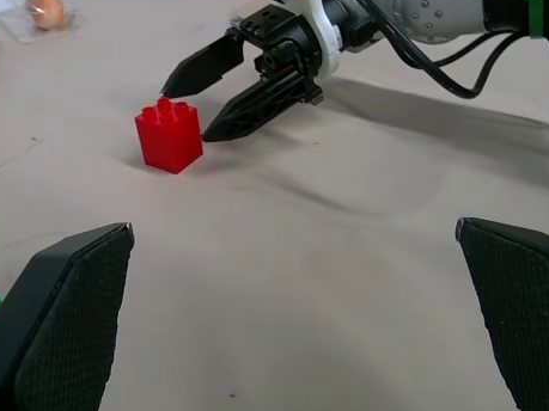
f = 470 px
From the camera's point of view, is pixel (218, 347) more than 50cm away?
nope
